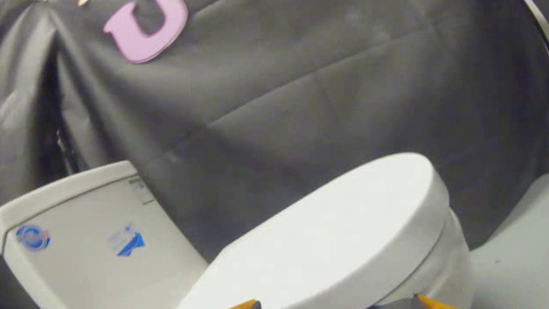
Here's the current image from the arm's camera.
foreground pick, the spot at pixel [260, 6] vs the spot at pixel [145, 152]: spot at pixel [260, 6]
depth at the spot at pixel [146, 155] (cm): 83.2
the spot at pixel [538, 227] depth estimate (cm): 54.4
